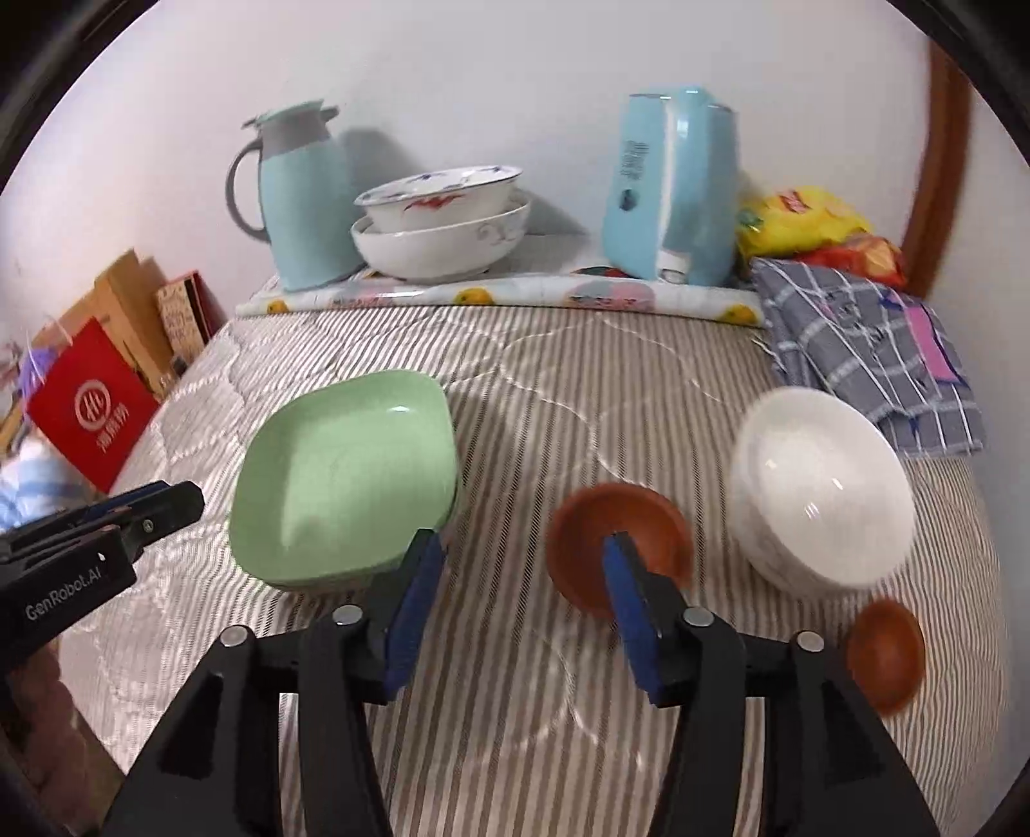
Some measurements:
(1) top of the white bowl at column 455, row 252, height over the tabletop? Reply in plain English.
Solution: Measured up from the tabletop, the highest point of the white bowl at column 455, row 252 is at 7.8 centimetres.
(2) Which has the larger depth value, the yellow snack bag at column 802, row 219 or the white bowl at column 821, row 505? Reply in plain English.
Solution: Of the yellow snack bag at column 802, row 219 and the white bowl at column 821, row 505, the one sitting further away is the yellow snack bag.
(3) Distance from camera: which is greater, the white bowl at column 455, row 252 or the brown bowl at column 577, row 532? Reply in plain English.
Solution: Between the white bowl at column 455, row 252 and the brown bowl at column 577, row 532, the more distant from the lens is the white bowl.
